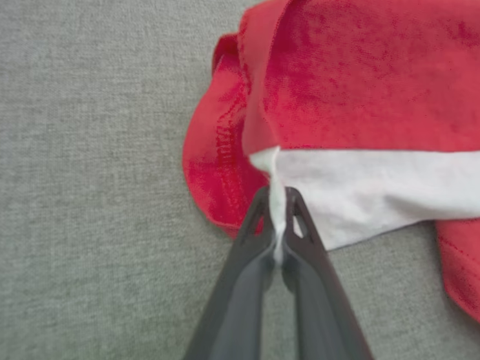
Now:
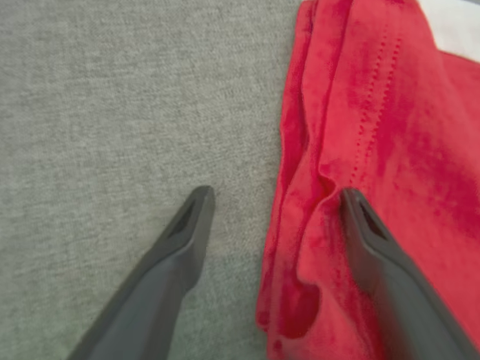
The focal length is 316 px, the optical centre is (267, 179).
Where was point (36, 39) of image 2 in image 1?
out of view
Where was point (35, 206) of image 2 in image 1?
out of view
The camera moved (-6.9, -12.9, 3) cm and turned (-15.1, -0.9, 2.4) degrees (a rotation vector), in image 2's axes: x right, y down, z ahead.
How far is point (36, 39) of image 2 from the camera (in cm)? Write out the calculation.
Same point in image 1: out of view, so can't triangulate
Depth by eye ≈ 9.7 cm
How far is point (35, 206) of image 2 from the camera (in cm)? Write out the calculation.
Same point in image 1: out of view, so can't triangulate
Depth by eye ≈ 8.2 cm
